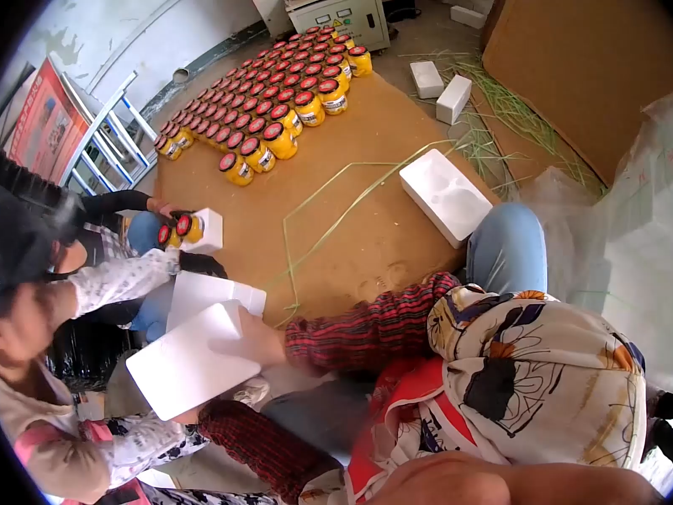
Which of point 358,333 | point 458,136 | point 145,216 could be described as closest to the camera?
point 358,333

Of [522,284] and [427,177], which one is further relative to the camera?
[427,177]

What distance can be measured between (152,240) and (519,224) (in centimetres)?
106.2

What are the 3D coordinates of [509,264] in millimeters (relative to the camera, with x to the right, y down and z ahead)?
(308, 23, 388)

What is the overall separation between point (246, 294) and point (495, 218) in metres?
0.565

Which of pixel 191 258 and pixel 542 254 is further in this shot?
pixel 191 258

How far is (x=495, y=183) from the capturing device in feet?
2.623

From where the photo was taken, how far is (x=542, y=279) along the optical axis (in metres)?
0.363

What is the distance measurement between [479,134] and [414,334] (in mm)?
940

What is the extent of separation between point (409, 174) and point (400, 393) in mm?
482

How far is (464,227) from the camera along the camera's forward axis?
1.642 ft

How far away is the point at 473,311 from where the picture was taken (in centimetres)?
24.0

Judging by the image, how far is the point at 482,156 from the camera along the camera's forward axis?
83.6 centimetres

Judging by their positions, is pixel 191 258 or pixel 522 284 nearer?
pixel 522 284

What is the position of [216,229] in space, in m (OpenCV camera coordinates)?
(-0.376, -0.071, 0.744)

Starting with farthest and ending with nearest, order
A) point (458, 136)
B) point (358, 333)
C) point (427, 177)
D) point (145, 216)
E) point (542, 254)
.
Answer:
point (458, 136)
point (145, 216)
point (427, 177)
point (542, 254)
point (358, 333)

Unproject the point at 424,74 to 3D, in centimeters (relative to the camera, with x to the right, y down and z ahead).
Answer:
(39.2, -83.6, 94.2)

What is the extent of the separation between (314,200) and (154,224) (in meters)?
0.616

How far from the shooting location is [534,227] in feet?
1.197

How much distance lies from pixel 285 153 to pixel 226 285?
444 millimetres

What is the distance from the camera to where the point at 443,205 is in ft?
1.756

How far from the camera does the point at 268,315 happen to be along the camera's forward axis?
0.660 m

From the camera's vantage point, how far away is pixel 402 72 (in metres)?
1.083
